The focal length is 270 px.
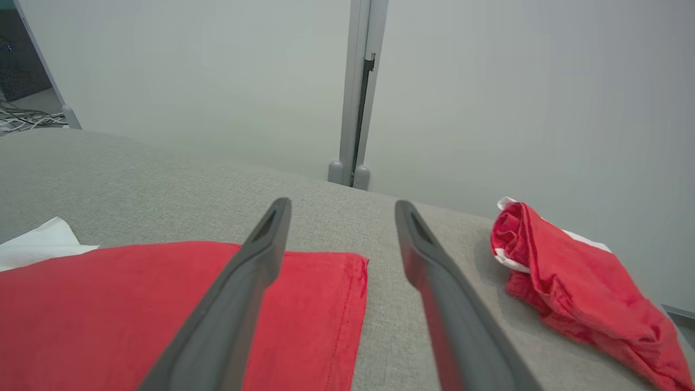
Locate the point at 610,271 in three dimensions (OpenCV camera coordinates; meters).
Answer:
(0.274, 0.082, 0.259)

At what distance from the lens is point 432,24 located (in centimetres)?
45.4

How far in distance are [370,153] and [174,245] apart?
0.476m

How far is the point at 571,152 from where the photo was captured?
19.72 inches

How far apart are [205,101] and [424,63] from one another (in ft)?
1.766

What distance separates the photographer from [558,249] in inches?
9.43

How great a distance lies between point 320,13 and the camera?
1.617 feet

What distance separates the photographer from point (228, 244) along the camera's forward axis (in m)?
0.249

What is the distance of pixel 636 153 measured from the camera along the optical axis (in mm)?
466

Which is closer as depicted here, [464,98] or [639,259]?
[464,98]

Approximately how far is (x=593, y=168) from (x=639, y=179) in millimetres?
89

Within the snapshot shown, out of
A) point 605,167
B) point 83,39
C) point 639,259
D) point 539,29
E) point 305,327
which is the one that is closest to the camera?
point 305,327

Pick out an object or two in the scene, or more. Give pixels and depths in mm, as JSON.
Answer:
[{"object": "garment", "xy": [136, 315], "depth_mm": 182}]

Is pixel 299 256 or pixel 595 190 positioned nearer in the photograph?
pixel 299 256

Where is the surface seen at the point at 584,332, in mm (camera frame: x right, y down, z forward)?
(198, 115, 207)

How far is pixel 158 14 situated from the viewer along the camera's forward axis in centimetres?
58.2

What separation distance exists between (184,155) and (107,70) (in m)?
0.559

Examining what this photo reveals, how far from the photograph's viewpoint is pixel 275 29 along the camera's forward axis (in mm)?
530
